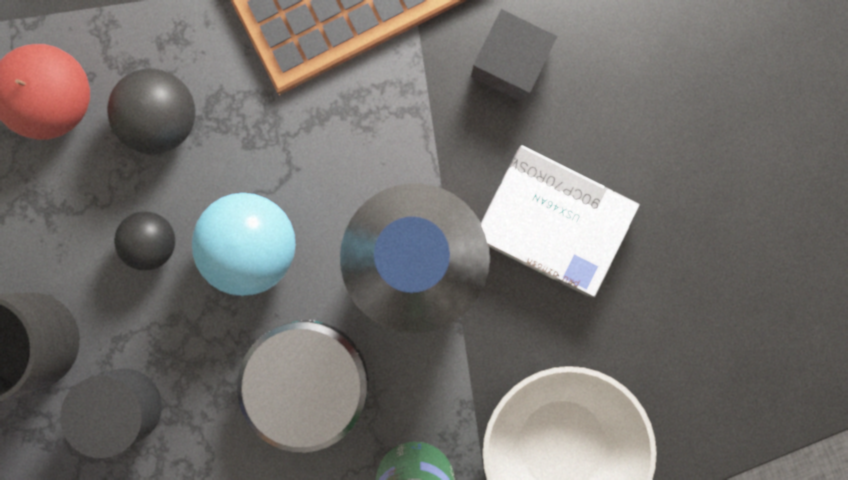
depth from camera for the bottle at x=414, y=258
Looks like 40 cm.
Give me the range from the camera to the box at x=557, y=221.
About 68 cm.
In this picture, how far from the camera is the bowl at x=569, y=430?
Roughly 70 cm.
Camera-to-pixel x=93, y=160 range?
About 71 cm from the camera.
What depth would a depth sensor at the camera report for pixel x=334, y=254?
The camera is 71 cm from pixel x=334, y=254.
Judging from the image, how far is the box at x=557, y=221 from the bowl at x=569, y=430?
Just about 14 cm.
